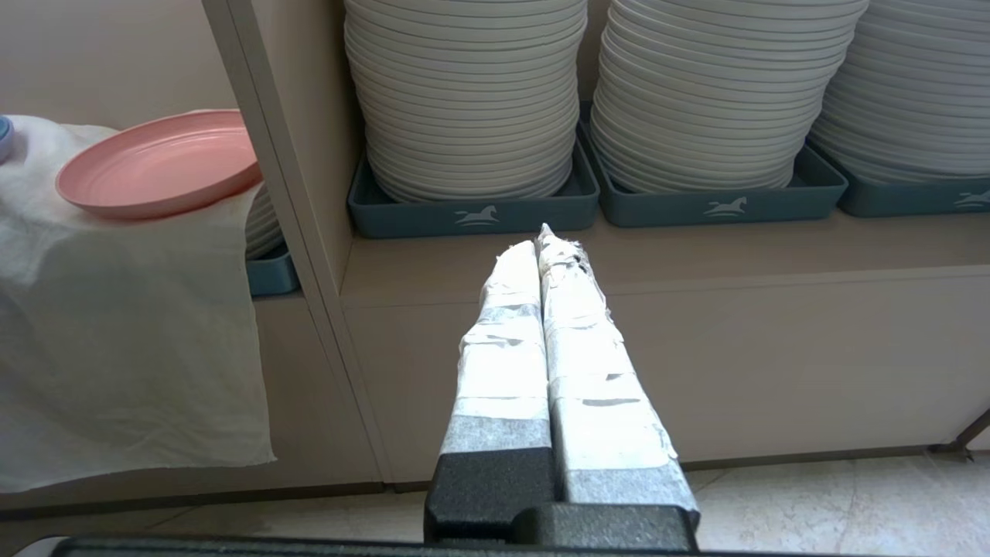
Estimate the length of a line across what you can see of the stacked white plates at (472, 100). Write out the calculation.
True size ≈ 21.8 cm
Opposite edges: (359, 100), (577, 100)
Size in the image = 577 - 359 = 218 px
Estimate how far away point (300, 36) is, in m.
0.379
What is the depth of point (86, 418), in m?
0.499
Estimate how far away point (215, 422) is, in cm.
51.4
